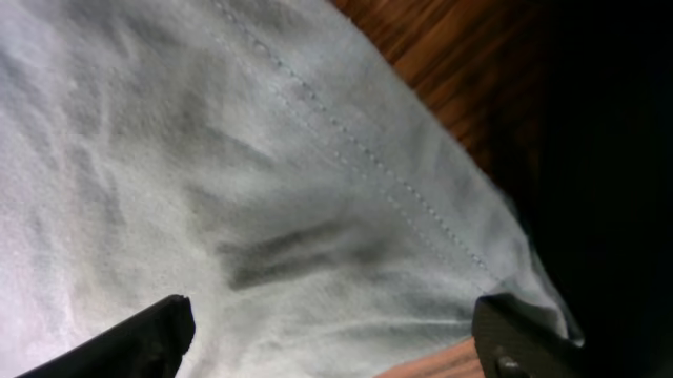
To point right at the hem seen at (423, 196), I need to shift 0.8 in right and 1.4 in up.
